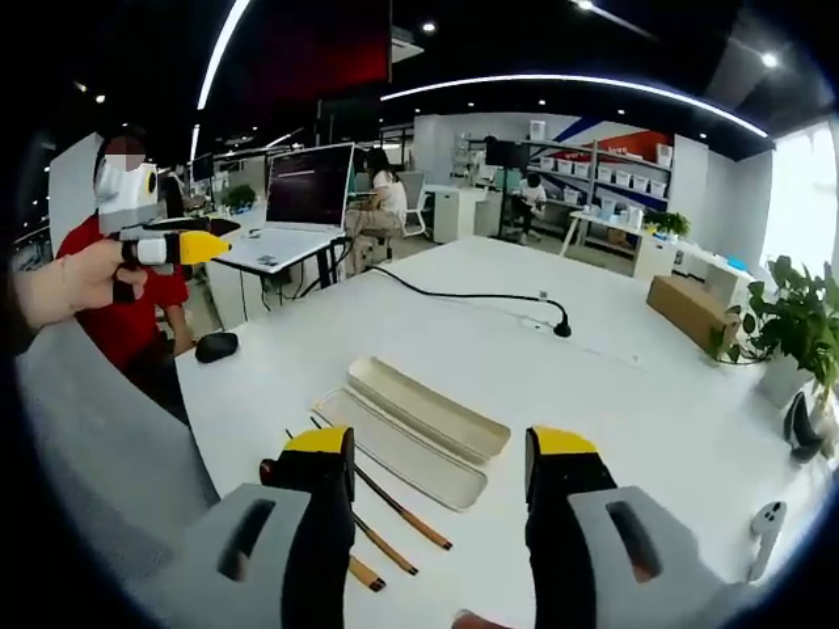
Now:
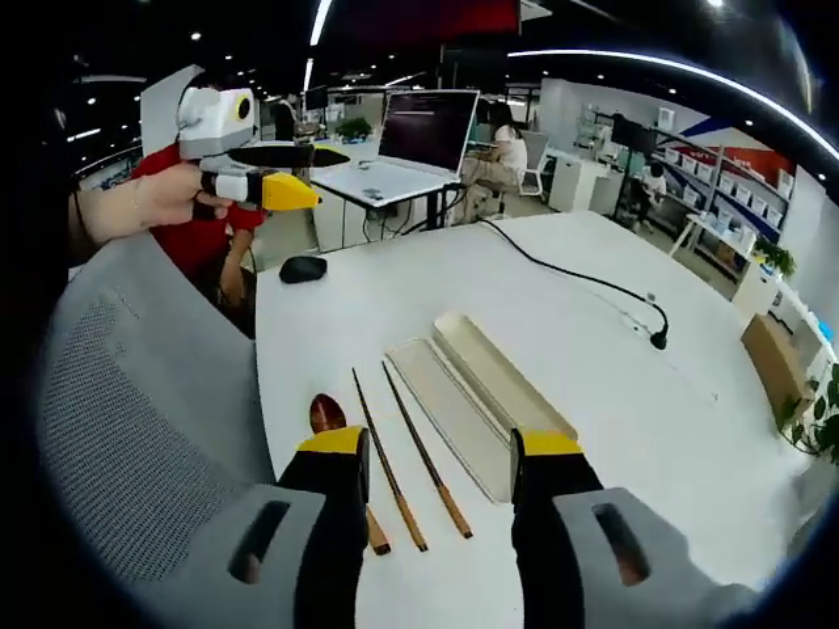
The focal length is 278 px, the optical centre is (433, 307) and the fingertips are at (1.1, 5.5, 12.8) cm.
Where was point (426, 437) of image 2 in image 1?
[371, 471]
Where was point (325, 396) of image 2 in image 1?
[270, 460]
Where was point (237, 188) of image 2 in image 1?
[157, 250]
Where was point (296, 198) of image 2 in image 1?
[212, 250]
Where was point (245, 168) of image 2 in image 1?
[161, 231]
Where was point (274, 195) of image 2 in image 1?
[191, 252]
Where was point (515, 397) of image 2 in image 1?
[442, 416]
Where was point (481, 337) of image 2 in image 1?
[394, 373]
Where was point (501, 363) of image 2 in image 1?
[419, 391]
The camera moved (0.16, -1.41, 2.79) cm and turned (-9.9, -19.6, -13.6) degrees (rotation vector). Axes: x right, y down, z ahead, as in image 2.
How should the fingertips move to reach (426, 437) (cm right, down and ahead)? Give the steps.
Match in image 1: (371, 471)
Lens distortion: too large to triangulate
Estimated depth ≈ 27.3 cm
Right of the camera ≈ -0.7 cm
Down from the camera ≈ 13.8 cm
From the fingertips = (right, down, depth) − fingertips = (-0.7, 13.8, 27.3) − (1.1, 5.5, 12.8) = (-1.8, 8.3, 14.5) cm
Between the fingers? no
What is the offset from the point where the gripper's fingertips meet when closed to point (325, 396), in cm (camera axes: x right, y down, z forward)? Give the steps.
Match in image 1: (270, 460)
Lens distortion: too large to triangulate
Estimated depth ≈ 28.6 cm
Right of the camera ≈ -12.1 cm
Down from the camera ≈ 10.0 cm
From the fingertips = (right, down, depth) − fingertips = (-12.1, 10.0, 28.6) − (1.1, 5.5, 12.8) = (-13.2, 4.5, 15.8) cm
Between the fingers? no
